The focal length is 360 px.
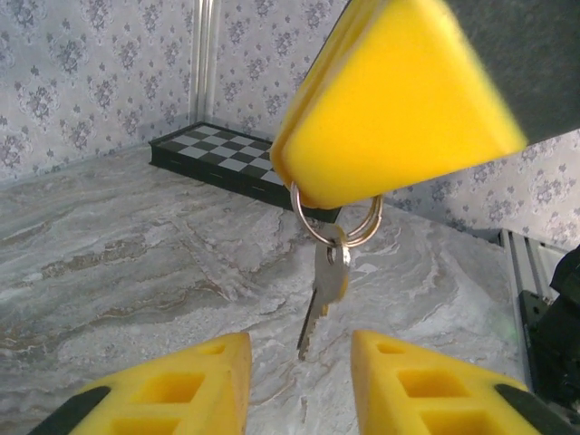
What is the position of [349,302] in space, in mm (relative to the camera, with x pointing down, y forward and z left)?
(103, 437, -67)

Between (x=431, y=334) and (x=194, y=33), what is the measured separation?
0.76 meters

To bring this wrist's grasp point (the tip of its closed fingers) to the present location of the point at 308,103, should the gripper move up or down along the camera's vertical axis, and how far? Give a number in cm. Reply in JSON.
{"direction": "up", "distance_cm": 5.7}

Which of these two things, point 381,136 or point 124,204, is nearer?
point 381,136

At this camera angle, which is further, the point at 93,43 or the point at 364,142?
the point at 93,43

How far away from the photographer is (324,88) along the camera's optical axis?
0.06 meters

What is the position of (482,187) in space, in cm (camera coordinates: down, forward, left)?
(-6.0, 68.9, -36.7)

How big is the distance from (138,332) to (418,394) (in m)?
0.33

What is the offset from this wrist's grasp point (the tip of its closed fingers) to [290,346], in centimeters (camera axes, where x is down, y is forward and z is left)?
(9.7, 27.1, 0.5)

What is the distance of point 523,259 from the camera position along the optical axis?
610 mm

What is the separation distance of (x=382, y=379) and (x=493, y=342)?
1.443 ft

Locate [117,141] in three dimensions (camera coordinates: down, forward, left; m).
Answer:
(-0.152, 0.704, 0.353)

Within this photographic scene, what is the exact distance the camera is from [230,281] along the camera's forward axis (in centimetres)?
43.0

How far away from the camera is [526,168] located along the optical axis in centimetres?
64.3

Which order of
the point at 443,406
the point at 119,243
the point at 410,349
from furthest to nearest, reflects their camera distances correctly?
the point at 119,243 → the point at 410,349 → the point at 443,406

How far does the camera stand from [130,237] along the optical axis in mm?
464

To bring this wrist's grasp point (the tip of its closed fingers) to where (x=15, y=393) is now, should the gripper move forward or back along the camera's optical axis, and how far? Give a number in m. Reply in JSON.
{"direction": "forward", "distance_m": 0.183}

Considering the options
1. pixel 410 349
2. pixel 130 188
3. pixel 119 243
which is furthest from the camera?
pixel 130 188

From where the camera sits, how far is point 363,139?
0.204ft

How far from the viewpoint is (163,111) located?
31.12 inches

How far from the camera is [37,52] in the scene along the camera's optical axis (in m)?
0.52

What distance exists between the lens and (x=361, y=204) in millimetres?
671

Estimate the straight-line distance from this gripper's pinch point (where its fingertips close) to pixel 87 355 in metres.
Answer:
0.30

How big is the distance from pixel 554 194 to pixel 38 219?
830 millimetres

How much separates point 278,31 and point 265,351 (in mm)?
648

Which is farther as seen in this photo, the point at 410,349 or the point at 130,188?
the point at 130,188

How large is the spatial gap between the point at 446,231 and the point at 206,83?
2.061ft
